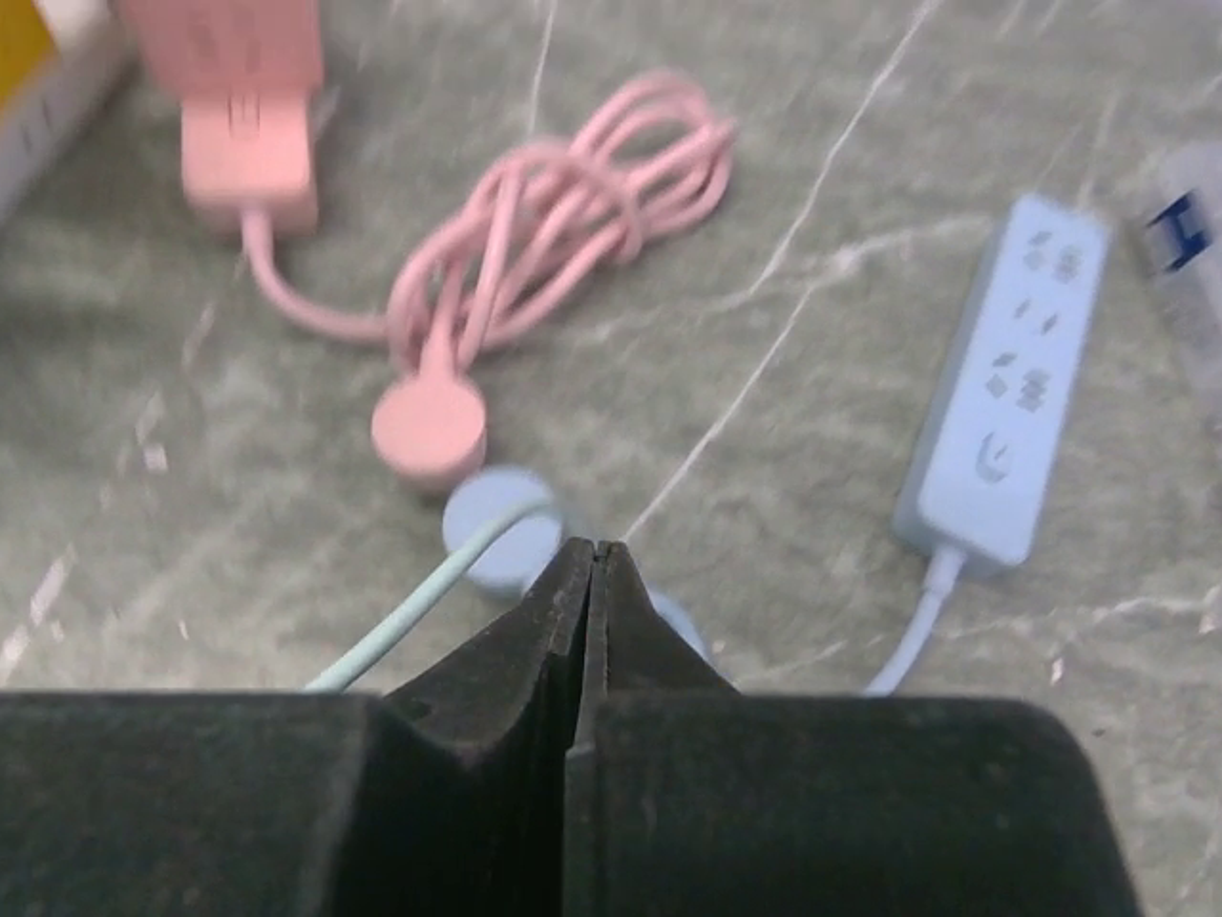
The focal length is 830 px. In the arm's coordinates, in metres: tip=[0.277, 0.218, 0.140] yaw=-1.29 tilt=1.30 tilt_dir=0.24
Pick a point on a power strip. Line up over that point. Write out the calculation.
Power strip: at (990, 438)
Going straight down, the gripper lands at: (552, 681)
Offset right in the picture ≈ 0.157 m
Offset up in the picture ≈ 0.087 m
Picture right, in the arm's axes = (cos(yaw), sin(yaw)) = (cos(-1.29), sin(-1.29)) = (0.277, -0.961)
Picture up, in the arm's axes = (-sin(yaw), cos(yaw)) = (0.961, 0.277)
Move = offset right * picture right + offset up * picture up = 0.157 * (0.277, -0.961) + 0.087 * (0.961, 0.277) = (0.127, -0.127) m
Target = tip + move = (0.277, 0.218) + (0.127, -0.127) = (0.404, 0.091) m
Distance to move = sqrt(0.127^2 + (-0.127)^2) = 0.180 m
Lined up already (within 0.02 m)? 0.180 >= 0.02, so no
